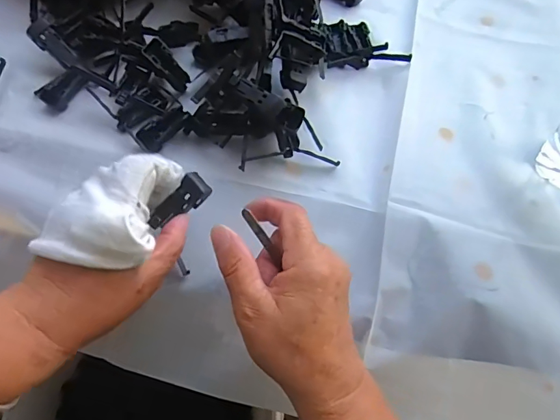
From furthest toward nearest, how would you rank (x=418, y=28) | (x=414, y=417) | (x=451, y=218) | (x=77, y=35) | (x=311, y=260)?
(x=418, y=28) > (x=77, y=35) > (x=451, y=218) > (x=414, y=417) > (x=311, y=260)

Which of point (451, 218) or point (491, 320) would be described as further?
point (451, 218)

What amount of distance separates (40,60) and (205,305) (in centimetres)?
27.6

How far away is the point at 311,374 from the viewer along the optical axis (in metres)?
0.237

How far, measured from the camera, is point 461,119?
0.409 metres

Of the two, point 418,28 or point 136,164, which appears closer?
point 136,164

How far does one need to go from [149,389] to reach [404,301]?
39.3 cm

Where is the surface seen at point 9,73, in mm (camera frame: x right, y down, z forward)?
(-242, -122, 379)

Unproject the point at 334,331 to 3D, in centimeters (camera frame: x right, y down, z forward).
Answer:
(3.1, 7.0, 24.4)

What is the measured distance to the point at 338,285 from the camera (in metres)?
0.246

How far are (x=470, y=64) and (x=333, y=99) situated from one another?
5.95 inches

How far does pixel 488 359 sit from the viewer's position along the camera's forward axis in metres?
0.306

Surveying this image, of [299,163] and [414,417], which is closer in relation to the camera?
[414,417]

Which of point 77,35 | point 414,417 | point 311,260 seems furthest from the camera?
point 77,35

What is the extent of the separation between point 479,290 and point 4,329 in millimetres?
310

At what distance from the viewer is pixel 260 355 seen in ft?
0.800

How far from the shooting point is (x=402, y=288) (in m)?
0.322

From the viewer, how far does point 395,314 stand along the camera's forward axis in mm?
316

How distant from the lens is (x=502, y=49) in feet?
1.501

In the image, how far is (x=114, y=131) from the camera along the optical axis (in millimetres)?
367

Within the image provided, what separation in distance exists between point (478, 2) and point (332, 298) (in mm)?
414

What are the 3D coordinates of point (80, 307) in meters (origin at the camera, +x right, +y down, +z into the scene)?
(-0.113, 0.055, 0.236)

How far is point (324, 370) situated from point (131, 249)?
0.127 metres
